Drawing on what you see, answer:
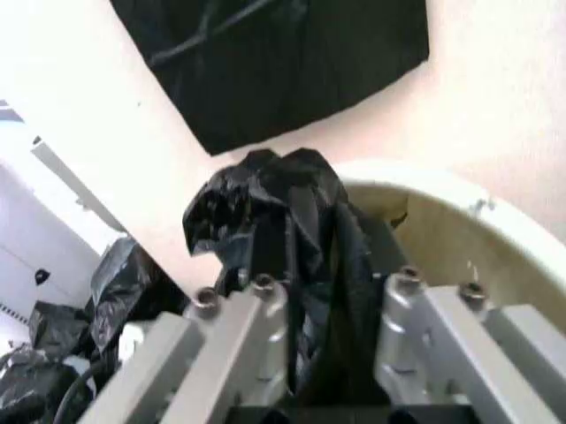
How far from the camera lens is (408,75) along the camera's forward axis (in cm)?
33.3

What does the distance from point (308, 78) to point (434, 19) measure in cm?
13.6

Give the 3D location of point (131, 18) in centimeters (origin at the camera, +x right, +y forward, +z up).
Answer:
(-17.3, 32.9, 17.0)

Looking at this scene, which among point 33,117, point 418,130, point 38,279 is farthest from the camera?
point 38,279

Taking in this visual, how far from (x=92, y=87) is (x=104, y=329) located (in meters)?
0.517

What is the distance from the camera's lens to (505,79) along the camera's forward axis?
308mm

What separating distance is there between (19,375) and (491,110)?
1047mm

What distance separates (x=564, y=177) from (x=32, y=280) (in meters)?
1.449

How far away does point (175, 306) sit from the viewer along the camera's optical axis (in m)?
0.819

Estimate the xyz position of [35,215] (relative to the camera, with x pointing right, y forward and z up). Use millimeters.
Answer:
(-904, 1046, -6)

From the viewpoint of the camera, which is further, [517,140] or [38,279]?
[38,279]

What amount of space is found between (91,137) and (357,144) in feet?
1.585

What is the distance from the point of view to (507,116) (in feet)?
1.084

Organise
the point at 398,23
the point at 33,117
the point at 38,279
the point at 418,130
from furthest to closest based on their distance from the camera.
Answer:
the point at 38,279 > the point at 33,117 > the point at 418,130 > the point at 398,23

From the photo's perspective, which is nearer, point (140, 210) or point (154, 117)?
point (154, 117)

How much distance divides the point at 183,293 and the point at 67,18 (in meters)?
0.595

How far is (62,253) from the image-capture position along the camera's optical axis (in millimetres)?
1106

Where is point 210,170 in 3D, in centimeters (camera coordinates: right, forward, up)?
(-12.5, 50.9, 5.9)

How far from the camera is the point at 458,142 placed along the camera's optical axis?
1.202ft

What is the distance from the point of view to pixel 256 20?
30.0cm

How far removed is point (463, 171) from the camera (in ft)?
1.272

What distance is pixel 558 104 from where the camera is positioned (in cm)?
31.0
